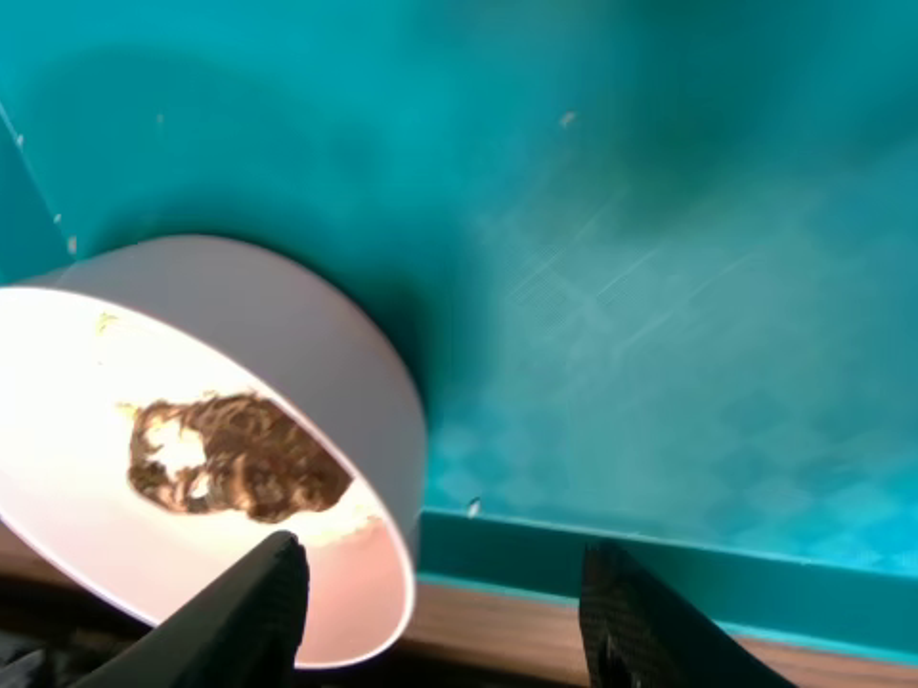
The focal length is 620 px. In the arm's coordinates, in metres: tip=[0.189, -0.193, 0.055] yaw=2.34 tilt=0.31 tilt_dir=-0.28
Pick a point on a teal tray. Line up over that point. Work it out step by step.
Teal tray: at (676, 213)
Going straight down, the gripper lands at: (512, 350)
Gap right in the picture ≈ 0.028 m
Gap up in the picture ≈ 0.039 m
Picture right, in the arm's axes = (cos(yaw), sin(yaw)) = (cos(2.34), sin(2.34)) = (-0.696, 0.718)
Picture up, in the arm's axes = (-sin(yaw), cos(yaw)) = (-0.718, -0.696)
Move = gap right × picture right + gap up × picture up = 0.028 × (-0.696, 0.718) + 0.039 × (-0.718, -0.696) = (-0.047, -0.007) m
Goal = tip + move = (0.189, -0.193) + (-0.047, -0.007) = (0.142, -0.200) m
Distance to move = √((-0.047)² + (-0.007)²) = 0.048 m
Already lined up (within 0.02 m)? 0.048 ≥ 0.02, so no
